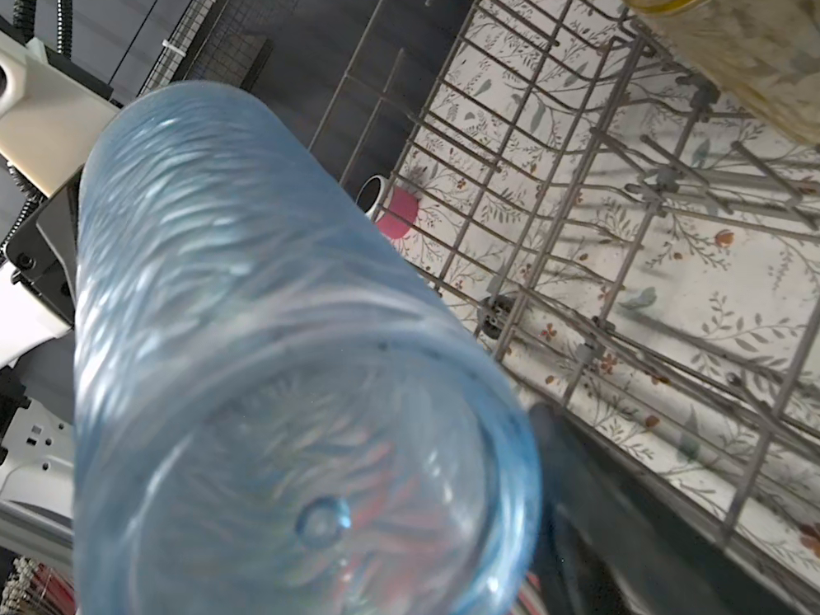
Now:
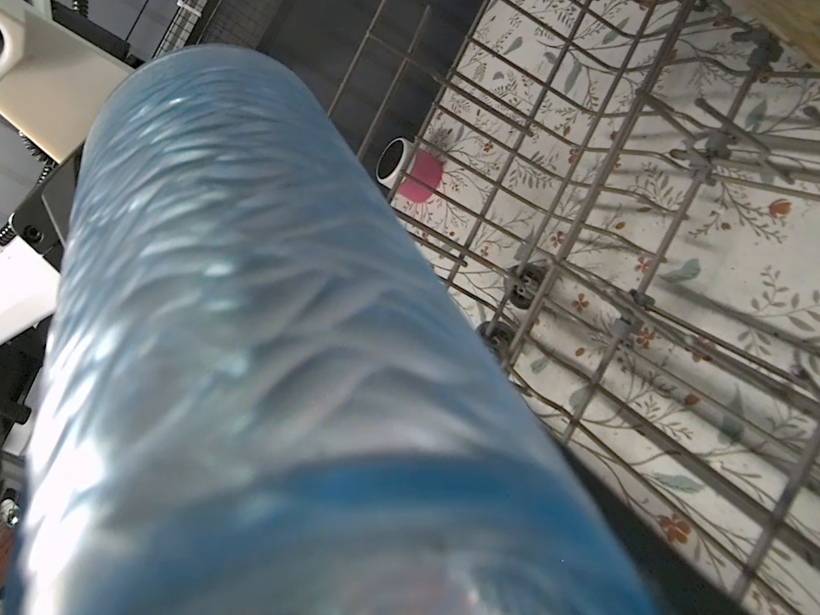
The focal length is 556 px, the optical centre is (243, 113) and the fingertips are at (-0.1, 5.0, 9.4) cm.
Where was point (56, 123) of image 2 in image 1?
[48, 158]
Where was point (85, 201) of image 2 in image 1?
[98, 203]
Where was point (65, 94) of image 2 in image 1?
[58, 131]
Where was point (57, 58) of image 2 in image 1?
[52, 97]
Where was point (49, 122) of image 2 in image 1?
[42, 157]
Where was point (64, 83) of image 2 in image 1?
[58, 121]
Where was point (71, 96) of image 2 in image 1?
[63, 133]
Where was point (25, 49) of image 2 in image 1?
[25, 88]
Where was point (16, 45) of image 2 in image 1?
[18, 85]
